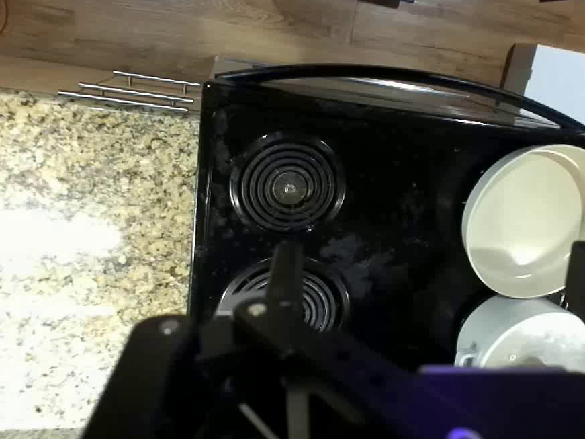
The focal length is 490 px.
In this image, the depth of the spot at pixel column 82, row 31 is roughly 158.7 cm.
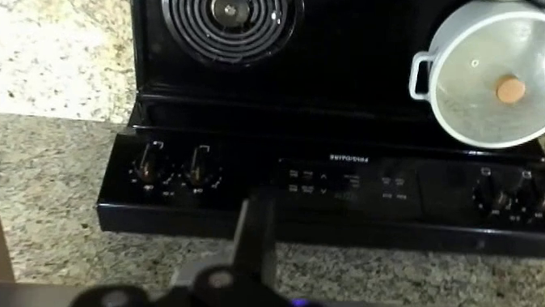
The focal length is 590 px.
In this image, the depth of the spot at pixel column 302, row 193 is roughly 92.8 cm.
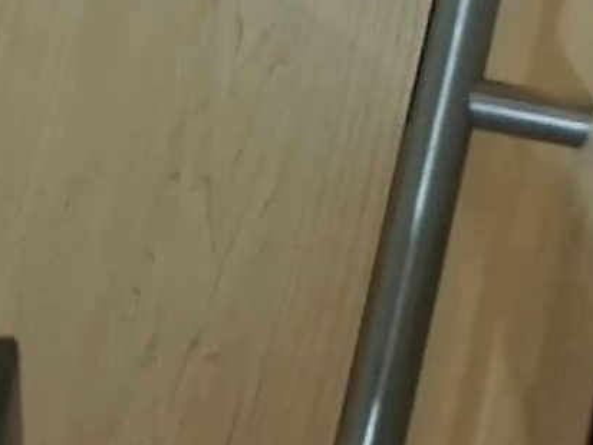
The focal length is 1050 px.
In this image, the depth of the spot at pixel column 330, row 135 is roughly 53.5 cm.
